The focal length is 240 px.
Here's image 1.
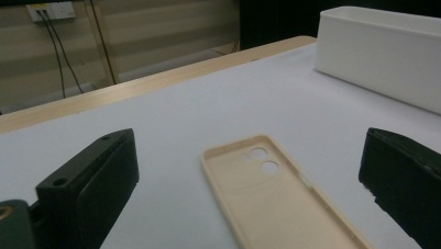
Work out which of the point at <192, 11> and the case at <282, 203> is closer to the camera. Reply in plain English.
The case at <282, 203>, by the look of it.

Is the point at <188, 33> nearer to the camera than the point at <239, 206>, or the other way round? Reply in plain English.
That's the point at <239, 206>.

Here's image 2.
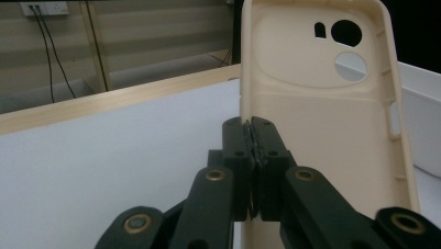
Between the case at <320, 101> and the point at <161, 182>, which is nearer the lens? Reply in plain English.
The case at <320, 101>, by the look of it.

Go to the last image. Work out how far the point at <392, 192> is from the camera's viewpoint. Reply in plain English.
It's roughly 10 centimeters from the lens.

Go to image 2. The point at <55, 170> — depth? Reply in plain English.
Roughly 26 centimeters from the viewpoint.

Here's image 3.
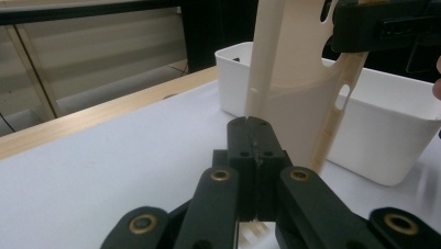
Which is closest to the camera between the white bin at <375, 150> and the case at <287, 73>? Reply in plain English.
The case is the nearer one.

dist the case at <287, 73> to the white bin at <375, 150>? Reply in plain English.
Just about 19 centimeters.

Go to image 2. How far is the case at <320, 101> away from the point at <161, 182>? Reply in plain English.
It comes to 20 centimeters.

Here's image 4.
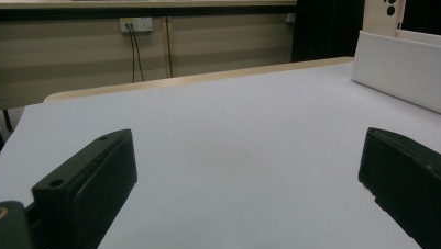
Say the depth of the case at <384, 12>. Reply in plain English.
About 44 centimeters.

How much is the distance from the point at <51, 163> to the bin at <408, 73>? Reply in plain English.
Just about 51 centimeters.

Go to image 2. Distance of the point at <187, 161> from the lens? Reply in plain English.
It's 29 centimeters away.

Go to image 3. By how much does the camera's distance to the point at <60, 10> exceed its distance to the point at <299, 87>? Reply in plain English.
Around 74 centimeters deeper.

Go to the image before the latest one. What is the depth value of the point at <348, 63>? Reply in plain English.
Estimated at 15 centimeters.

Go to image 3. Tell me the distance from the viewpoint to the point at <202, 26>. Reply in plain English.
I'd estimate 129 centimeters.

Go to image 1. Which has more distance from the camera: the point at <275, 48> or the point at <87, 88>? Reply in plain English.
I'd go with the point at <87, 88>.

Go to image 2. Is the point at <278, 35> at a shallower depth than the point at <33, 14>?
yes

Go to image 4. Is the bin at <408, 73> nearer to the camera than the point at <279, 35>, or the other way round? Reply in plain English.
Should be the bin at <408, 73>.

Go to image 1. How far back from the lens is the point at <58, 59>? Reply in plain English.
Close to 119 centimeters.

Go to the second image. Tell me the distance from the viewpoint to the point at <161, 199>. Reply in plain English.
The point at <161, 199> sits about 24 centimeters away.

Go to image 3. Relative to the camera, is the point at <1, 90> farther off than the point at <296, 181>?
yes

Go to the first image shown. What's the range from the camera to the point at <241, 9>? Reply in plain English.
Close to 132 centimeters.

